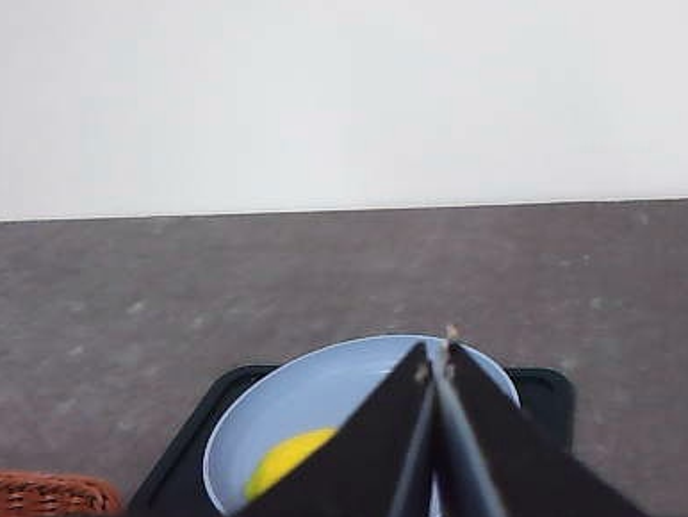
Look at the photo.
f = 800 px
farthest of point x=464, y=460 and point x=637, y=286 = point x=637, y=286
farther of point x=587, y=500 and point x=216, y=154 = point x=216, y=154
sensor-to-point x=186, y=318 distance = 29.0 inches
direct distance point x=631, y=52–point x=186, y=318 = 18.6 inches
point x=131, y=341 camera depth = 28.4 inches
line length point x=637, y=286 to point x=131, y=341 = 16.9 inches
est. distance point x=587, y=500 to point x=464, y=460 = 0.8 inches
